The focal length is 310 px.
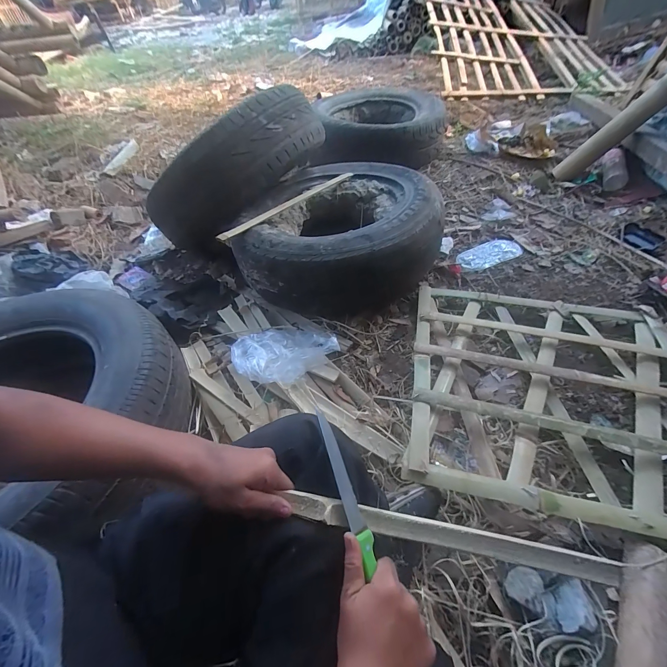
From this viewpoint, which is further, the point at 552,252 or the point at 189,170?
the point at 552,252

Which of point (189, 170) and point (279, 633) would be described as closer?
point (279, 633)

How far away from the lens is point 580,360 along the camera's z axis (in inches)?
26.69

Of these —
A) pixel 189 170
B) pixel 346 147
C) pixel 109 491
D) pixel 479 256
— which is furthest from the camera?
pixel 346 147

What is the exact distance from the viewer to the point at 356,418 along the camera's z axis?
1.977 ft

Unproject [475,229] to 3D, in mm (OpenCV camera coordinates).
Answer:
(452, -330, 992)

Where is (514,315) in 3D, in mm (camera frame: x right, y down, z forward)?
(460, -46, 795)

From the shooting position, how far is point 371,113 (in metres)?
1.584

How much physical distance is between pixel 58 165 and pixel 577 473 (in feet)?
7.156

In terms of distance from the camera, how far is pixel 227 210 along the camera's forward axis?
2.930 ft

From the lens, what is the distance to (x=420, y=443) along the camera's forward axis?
0.488 meters

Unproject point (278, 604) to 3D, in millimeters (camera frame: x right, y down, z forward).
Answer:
(-56, 278, 319)

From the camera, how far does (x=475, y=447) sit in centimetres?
52.0

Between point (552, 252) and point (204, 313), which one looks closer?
point (204, 313)

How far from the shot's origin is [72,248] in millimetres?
1180

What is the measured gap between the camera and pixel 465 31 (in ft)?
6.507

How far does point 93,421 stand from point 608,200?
1509mm

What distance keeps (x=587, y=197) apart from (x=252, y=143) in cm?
114.2

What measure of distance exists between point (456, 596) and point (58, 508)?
1.735 ft

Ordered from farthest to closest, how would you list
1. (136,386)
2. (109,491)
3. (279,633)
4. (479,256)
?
(479,256) → (136,386) → (109,491) → (279,633)

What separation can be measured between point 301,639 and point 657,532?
47.6cm

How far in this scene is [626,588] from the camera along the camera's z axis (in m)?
0.397

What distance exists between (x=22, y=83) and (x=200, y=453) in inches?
98.27
